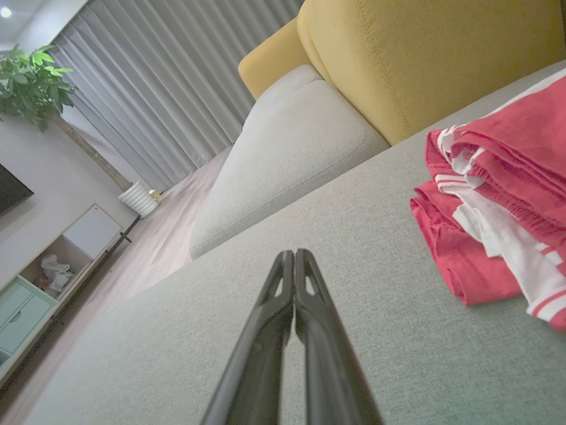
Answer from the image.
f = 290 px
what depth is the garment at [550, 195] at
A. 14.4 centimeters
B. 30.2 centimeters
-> A
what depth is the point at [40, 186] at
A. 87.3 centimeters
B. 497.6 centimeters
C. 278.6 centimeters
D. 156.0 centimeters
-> C
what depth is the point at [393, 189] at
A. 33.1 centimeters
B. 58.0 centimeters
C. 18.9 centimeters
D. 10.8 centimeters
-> A
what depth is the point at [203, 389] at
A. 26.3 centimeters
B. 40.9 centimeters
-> A
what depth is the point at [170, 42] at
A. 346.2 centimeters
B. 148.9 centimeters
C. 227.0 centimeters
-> A
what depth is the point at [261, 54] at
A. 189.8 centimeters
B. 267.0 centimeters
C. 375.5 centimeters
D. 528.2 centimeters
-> B
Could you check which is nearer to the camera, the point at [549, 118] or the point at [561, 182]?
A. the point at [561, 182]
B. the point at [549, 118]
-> A
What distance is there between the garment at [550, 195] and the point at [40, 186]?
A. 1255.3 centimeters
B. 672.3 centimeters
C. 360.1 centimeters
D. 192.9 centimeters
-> C
